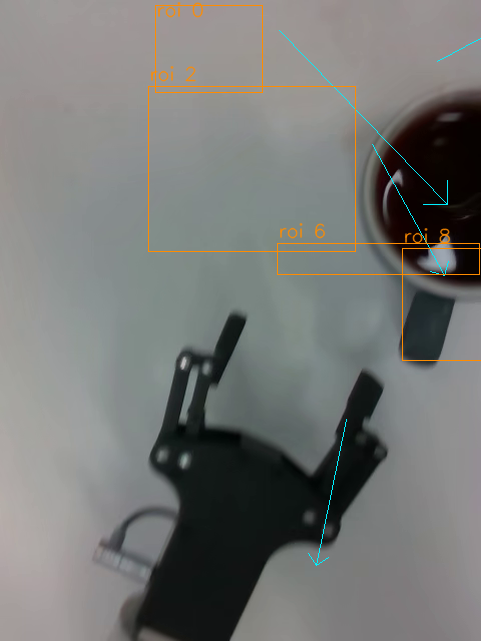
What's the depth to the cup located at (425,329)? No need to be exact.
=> 31 centimetres
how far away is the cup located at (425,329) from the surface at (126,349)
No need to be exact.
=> 18 centimetres
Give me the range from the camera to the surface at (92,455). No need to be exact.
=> 39 centimetres
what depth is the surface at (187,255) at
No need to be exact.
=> 36 centimetres
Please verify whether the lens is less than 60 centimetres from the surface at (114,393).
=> yes
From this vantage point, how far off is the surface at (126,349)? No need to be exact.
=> 38 centimetres
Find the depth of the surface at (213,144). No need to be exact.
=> 35 centimetres
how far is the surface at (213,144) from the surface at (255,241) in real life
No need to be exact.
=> 6 centimetres
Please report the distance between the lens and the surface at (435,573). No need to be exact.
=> 34 centimetres
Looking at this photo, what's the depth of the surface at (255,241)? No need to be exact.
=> 35 centimetres
